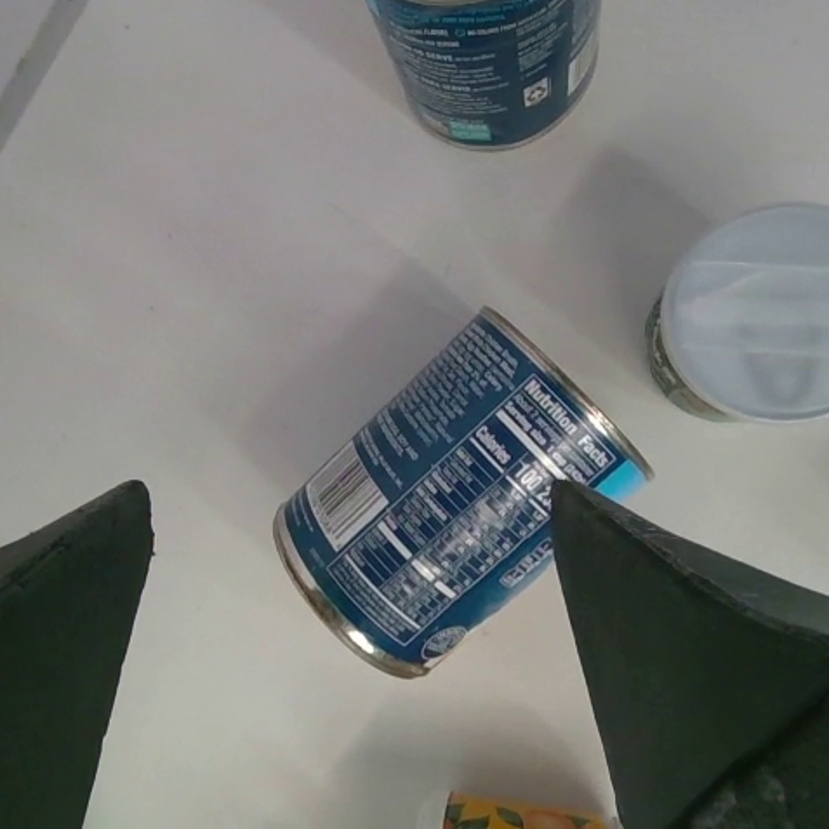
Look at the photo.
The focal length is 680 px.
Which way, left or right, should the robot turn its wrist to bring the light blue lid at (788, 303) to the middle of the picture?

right

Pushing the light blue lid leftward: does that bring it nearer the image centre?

yes

